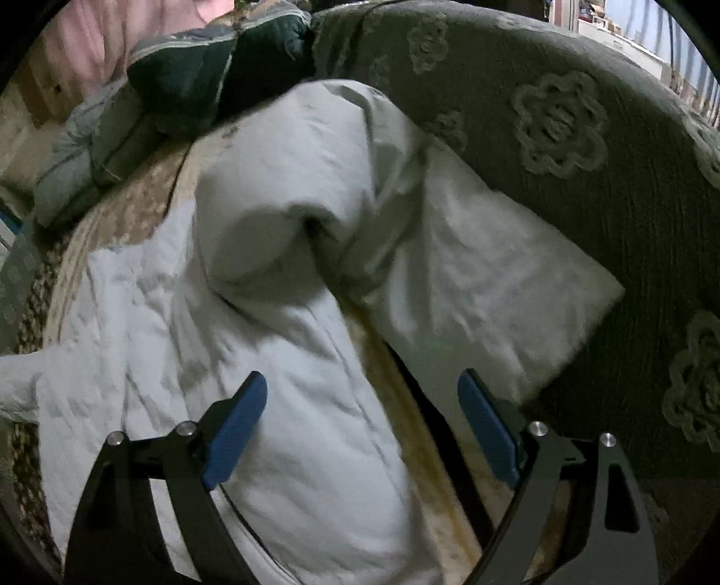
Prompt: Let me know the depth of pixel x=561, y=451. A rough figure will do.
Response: 0.05 metres

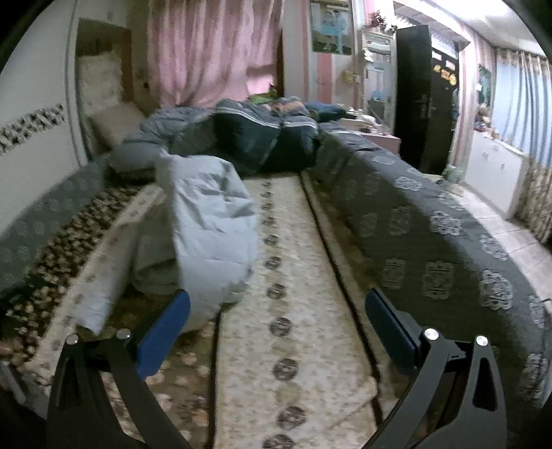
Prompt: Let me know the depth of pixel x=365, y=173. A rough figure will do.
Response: 0.58 metres

